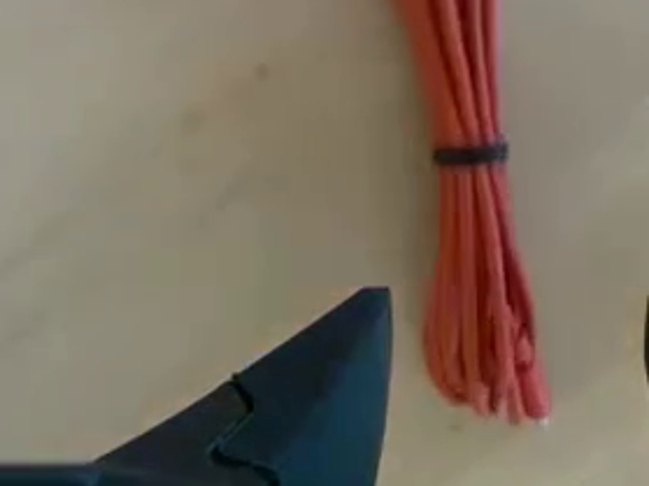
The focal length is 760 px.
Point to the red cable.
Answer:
[468,115]

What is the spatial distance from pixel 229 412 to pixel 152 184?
0.11 metres

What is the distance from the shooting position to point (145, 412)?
193 millimetres

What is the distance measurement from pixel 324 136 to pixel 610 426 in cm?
11.5

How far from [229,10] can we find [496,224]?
0.08m

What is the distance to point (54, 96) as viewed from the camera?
0.17 metres

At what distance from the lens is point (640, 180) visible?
18.7 cm

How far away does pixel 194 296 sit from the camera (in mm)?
186

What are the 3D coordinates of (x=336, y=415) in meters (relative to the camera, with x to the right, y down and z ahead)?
(0.001, 0.017, 0.076)

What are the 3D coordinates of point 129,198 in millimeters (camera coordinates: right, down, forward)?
(-43, -10, 178)

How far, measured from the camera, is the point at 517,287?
178mm

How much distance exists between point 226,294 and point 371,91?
0.193ft

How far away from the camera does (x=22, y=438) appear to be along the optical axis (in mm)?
192

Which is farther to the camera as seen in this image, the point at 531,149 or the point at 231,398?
the point at 531,149

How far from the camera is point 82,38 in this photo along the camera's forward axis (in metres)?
0.17

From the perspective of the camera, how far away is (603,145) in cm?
18.3

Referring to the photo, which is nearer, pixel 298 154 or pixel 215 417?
pixel 215 417

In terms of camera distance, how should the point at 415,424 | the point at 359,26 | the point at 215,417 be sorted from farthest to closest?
the point at 415,424 > the point at 359,26 > the point at 215,417
